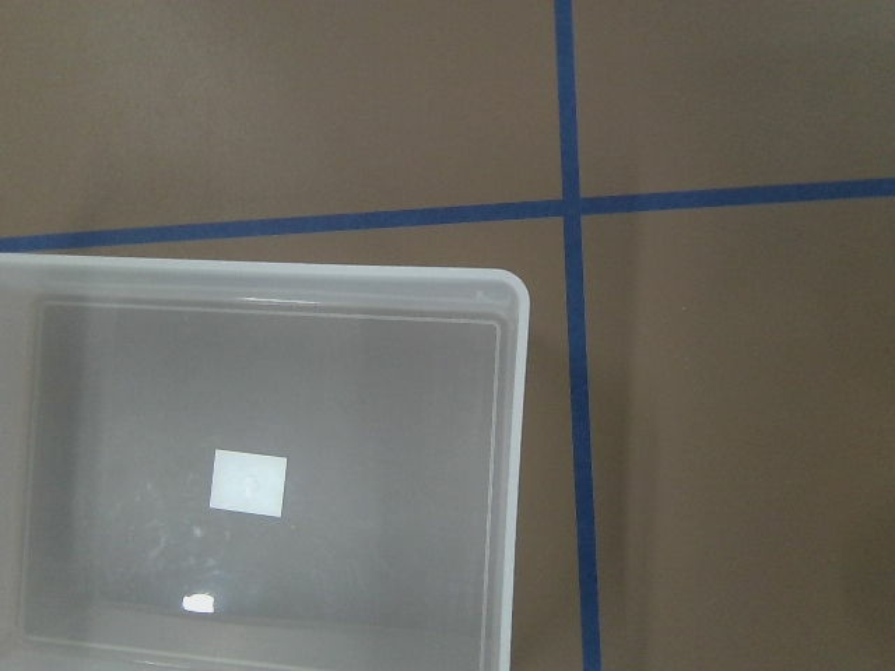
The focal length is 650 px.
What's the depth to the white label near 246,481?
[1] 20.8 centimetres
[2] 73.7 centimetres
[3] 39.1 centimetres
[3]
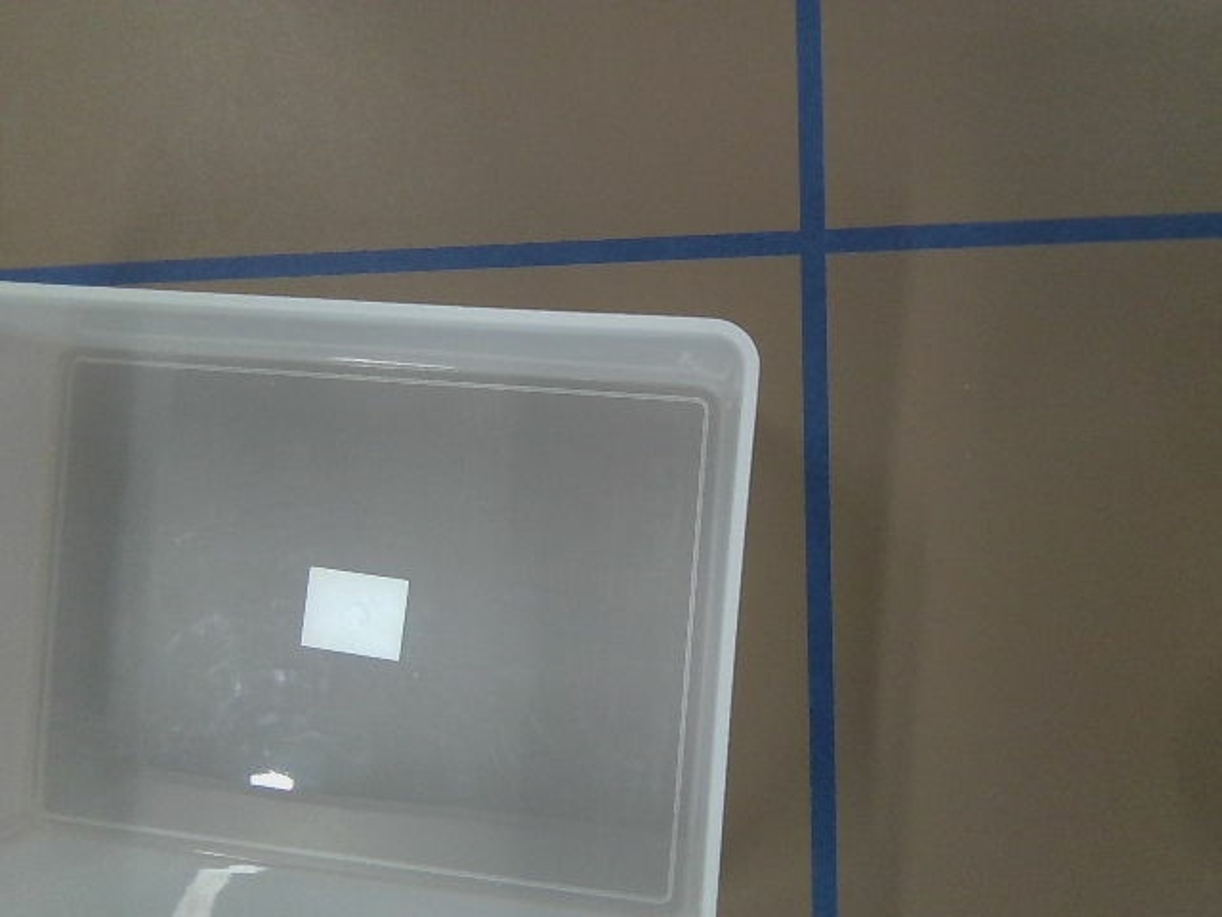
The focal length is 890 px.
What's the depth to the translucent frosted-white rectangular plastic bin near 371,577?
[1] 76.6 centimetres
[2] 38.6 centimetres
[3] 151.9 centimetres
[2]
